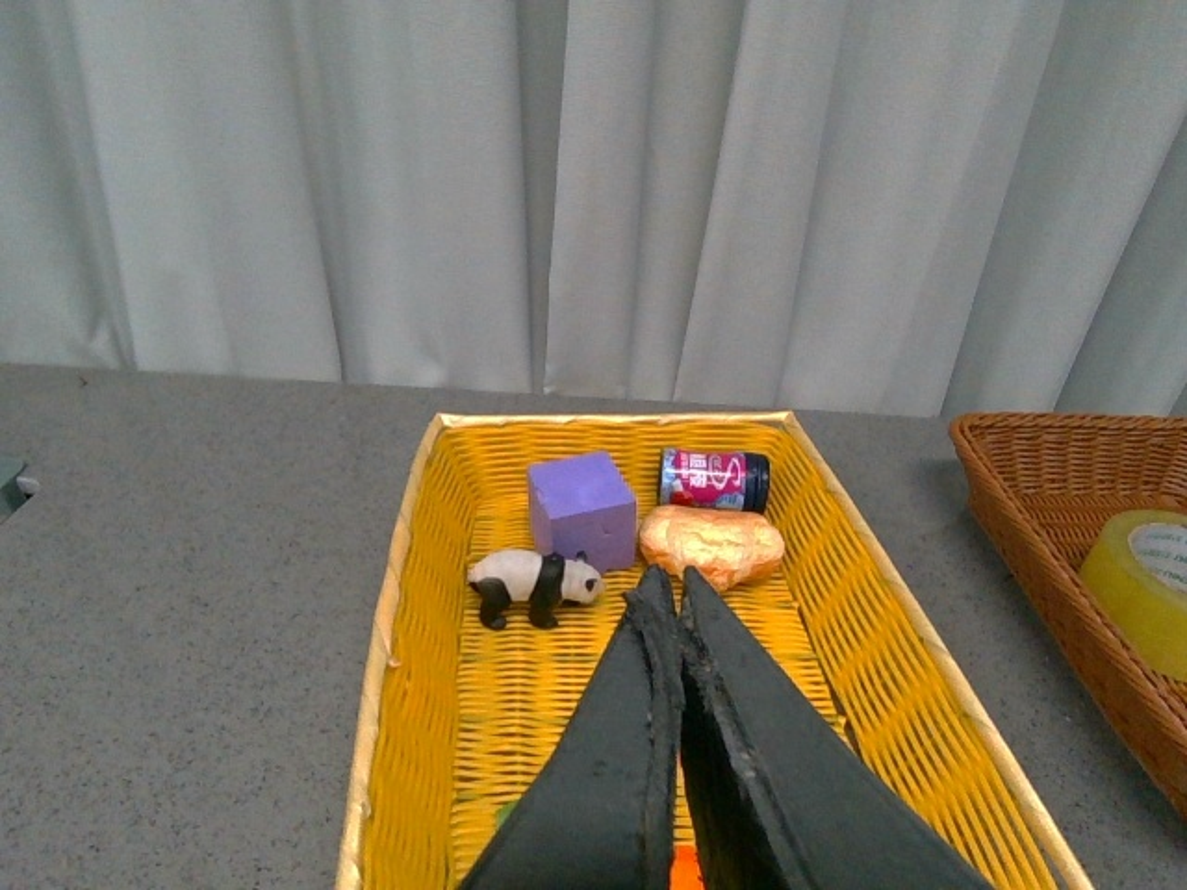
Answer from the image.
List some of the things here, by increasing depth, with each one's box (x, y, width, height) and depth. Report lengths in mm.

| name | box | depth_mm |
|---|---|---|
| yellow basket | [336, 413, 755, 477] | 398 |
| panda figurine | [467, 549, 138, 81] | 440 |
| yellow tape roll | [1079, 510, 108, 170] | 450 |
| orange object | [640, 504, 145, 87] | 459 |
| purple cube | [529, 451, 109, 122] | 464 |
| brown wicker basket | [950, 413, 237, 405] | 604 |

